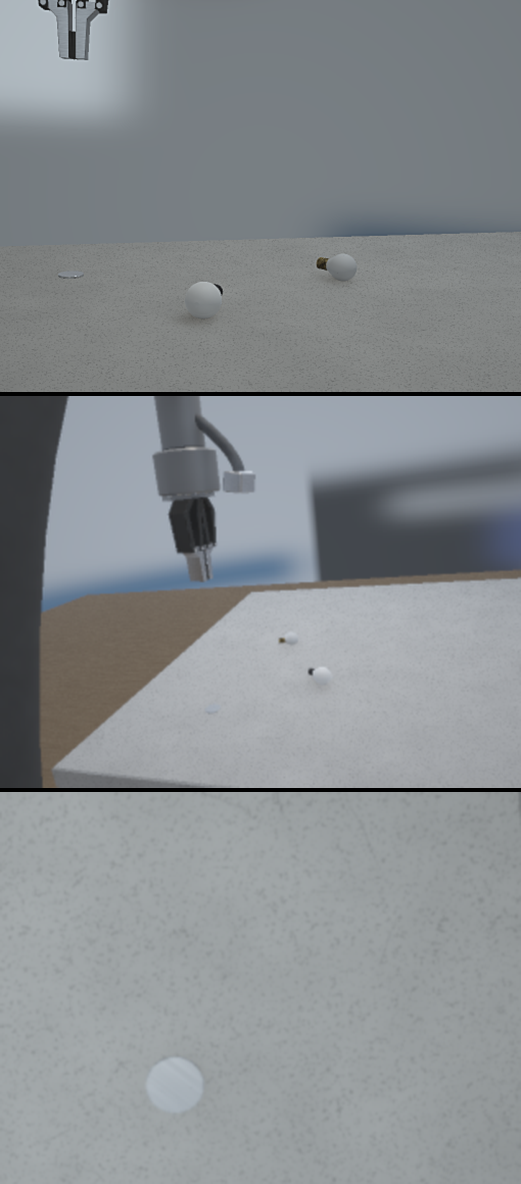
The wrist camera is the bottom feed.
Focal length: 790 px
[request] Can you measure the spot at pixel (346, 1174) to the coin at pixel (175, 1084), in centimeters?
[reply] Straight-line distance, the spot at pixel (346, 1174) to the coin at pixel (175, 1084): 8.0 cm.
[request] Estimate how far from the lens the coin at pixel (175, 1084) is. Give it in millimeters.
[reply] The coin at pixel (175, 1084) appears at a camera distance of 308 mm.
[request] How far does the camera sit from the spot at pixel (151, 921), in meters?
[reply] The depth of the spot at pixel (151, 921) is 0.298 m.
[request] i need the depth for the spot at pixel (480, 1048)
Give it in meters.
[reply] From the viewpoint of this photo, the spot at pixel (480, 1048) is 0.322 m away.
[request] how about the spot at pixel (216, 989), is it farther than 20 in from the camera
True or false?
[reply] False.
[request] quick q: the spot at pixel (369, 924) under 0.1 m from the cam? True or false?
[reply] False.
